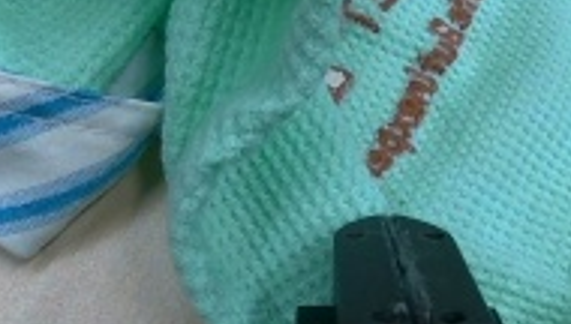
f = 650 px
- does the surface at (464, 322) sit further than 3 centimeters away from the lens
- yes
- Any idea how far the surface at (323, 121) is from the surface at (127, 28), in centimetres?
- about 3.2 centimeters
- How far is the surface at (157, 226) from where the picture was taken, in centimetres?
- about 11.5 centimeters
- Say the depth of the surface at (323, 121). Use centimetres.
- about 10.0 centimeters
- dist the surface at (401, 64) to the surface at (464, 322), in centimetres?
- about 5.3 centimeters
